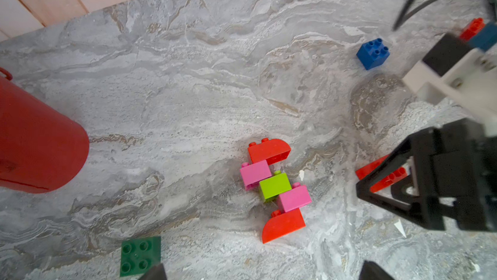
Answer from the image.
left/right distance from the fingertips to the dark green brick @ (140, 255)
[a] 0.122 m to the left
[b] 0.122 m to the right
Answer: [a] 0.122 m to the left
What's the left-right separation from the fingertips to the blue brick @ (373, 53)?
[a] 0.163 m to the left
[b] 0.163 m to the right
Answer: [b] 0.163 m to the right
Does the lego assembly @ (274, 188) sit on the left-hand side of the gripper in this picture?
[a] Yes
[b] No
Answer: [b] No
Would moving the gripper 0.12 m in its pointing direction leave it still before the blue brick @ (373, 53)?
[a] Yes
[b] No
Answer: [a] Yes
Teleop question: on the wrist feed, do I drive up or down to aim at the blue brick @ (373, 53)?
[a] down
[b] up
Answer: [b] up
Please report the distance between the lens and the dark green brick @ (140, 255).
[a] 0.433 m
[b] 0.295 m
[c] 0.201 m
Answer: [c] 0.201 m
